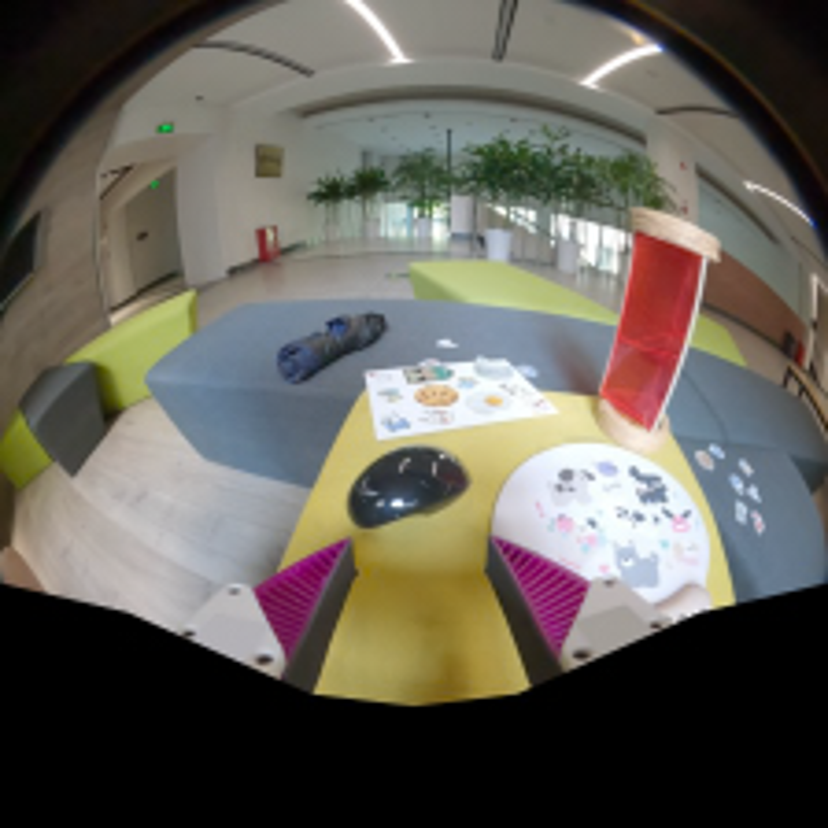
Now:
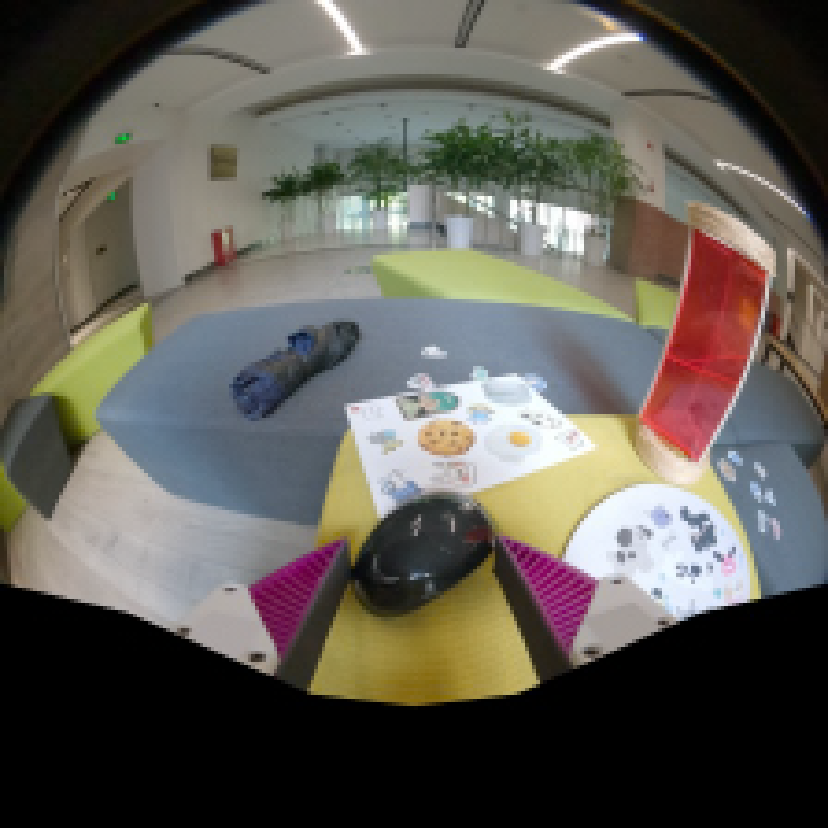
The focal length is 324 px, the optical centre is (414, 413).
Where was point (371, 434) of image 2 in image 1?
[380, 390]
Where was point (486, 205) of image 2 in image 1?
[526, 219]
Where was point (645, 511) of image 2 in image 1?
[592, 462]
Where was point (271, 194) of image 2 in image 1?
[316, 195]
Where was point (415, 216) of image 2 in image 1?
[457, 226]
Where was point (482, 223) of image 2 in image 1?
[520, 237]
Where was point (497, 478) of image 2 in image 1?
[468, 422]
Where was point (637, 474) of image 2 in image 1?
[592, 436]
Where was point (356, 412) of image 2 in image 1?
[372, 377]
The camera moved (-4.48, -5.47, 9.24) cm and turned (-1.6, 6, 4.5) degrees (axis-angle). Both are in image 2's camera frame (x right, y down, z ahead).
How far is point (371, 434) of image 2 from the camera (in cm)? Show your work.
Match in image 1: (380, 390)
Lens distortion: small
Corrected for the turn = (380, 390) rotated by (1.6, -6, -4.5) degrees = (343, 385)
Parallax in y = 385 - 434 = -49 px
Pixels from centre = 385 - 413 = -28 px
Depth = (focal length · move down - pixels from centre · move ahead) / parallax = (324 · (-5.47) - (-28) · 9.24) / (-49) = (-1772.28 - (-258.72)) / (-49) = -1513.56 / (-49) = 30.9 cm
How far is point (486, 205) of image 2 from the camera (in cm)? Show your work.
Match in image 1: (526, 219)
Lens distortion: too large to triangulate
Estimated depth ≈ 372.7 cm
